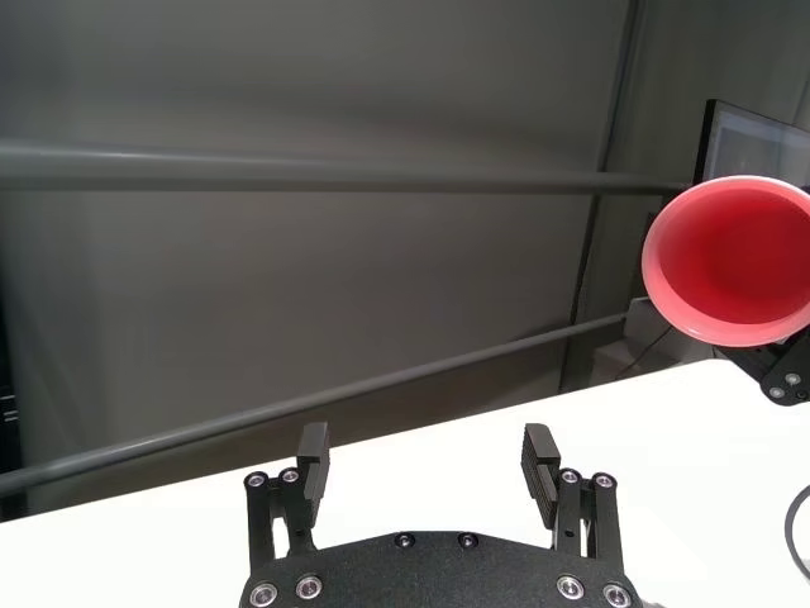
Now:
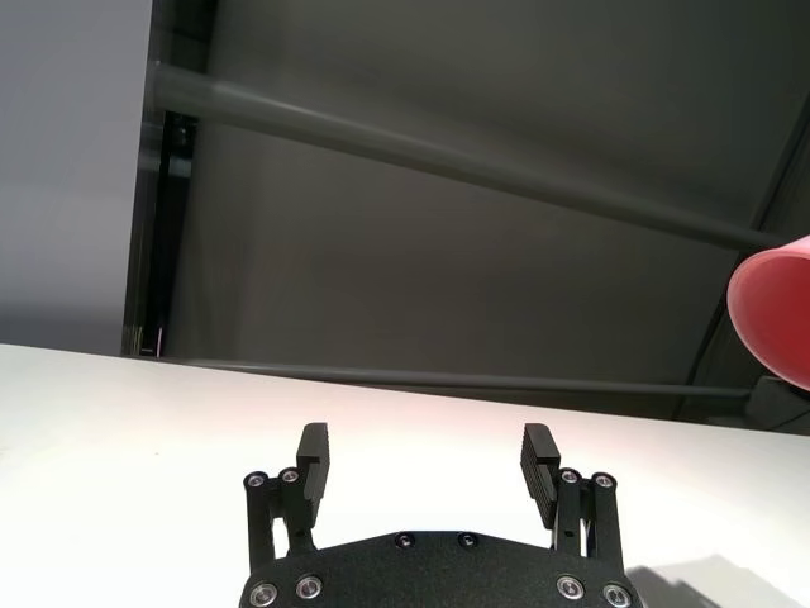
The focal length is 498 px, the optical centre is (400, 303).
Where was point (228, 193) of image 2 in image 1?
[51, 258]
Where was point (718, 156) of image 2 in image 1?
[556, 106]
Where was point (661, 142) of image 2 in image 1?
[504, 103]
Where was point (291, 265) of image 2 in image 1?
[154, 318]
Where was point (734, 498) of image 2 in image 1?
[641, 465]
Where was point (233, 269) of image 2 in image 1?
[84, 341]
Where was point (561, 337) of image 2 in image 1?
[453, 311]
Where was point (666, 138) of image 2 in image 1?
[508, 98]
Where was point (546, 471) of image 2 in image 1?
on the gripper
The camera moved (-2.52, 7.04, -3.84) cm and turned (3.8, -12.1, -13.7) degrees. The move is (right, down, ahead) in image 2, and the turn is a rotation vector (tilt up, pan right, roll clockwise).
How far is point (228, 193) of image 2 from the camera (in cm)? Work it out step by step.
Same point in image 1: (51, 258)
Lens distortion: small
Without the rotation = (51, 258) rotated by (-3.8, 12.1, 13.7) degrees = (204, 234)
Disparity in y = 234 − 193 = 41 px
Pixels from centre = 234 − 303 = -69 px
Depth = (focal length × move down − pixels from centre × move ahead) / disparity = (498 × 7.04 − (-69) × (-3.84)) / 41 = (3505.92 − 264.96) / 41 = 3240.96 / 41 = 79.0 cm
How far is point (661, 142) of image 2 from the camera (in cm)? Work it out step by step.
Same point in image 1: (504, 103)
Lens distortion: small
Without the rotation = (504, 103) rotated by (-3.8, 12.1, 13.7) degrees = (660, 171)
Disparity in y = 171 − 142 = 29 px
Pixels from centre = 171 − 303 = -132 px
Depth = (focal length × move down − pixels from centre × move ahead) / disparity = (498 × 7.04 − (-132) × (-3.84)) / 29 = (3505.92 − 506.88) / 29 = 2999.04 / 29 = 103.4 cm
